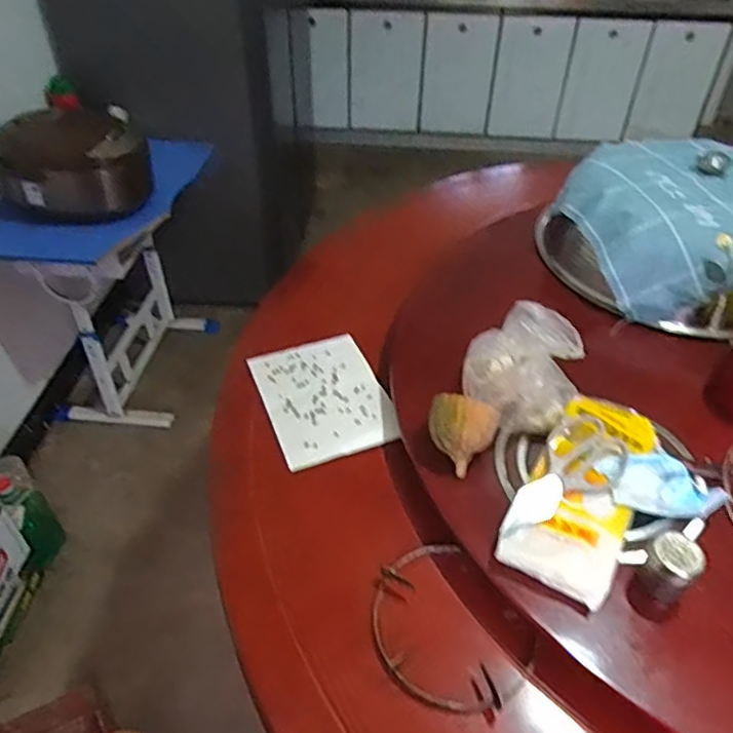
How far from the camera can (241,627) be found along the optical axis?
0.71 metres

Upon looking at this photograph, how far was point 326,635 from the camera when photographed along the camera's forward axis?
0.70 m

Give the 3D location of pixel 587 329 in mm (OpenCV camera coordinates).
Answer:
(376, -64, 1063)

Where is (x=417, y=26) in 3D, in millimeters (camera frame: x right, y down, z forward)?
(212, -1419, 2607)

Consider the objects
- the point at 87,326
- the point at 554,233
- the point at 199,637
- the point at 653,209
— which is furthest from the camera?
the point at 87,326

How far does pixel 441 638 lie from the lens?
685 millimetres

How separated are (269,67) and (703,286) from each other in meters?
1.23

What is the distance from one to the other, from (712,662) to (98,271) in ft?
4.49

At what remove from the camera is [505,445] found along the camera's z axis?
836 millimetres

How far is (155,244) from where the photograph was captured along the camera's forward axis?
1.88 m

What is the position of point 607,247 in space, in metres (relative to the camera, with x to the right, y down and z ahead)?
(0.388, -0.191, 1.009)

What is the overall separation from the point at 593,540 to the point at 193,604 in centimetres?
104.6

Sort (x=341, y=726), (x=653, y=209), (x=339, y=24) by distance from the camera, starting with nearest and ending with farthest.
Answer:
(x=341, y=726), (x=653, y=209), (x=339, y=24)

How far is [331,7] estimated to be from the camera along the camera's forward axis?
2443 millimetres

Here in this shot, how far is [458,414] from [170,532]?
41.54 inches

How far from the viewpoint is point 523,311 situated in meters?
0.82

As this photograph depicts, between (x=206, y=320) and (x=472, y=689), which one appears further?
(x=206, y=320)

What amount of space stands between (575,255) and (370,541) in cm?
64.2

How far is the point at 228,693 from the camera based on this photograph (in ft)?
4.27

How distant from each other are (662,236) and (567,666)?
658mm

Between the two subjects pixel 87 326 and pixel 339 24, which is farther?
pixel 339 24

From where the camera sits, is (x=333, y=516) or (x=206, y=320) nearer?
(x=333, y=516)

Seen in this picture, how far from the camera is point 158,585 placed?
4.839 ft
